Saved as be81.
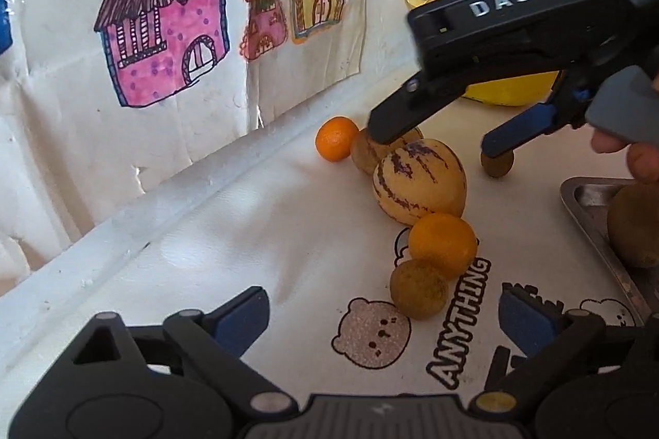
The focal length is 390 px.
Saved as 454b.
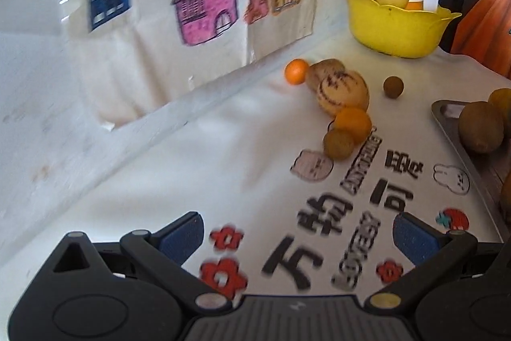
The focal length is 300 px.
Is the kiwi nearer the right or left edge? Right
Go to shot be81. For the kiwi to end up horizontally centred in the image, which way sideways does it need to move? Left
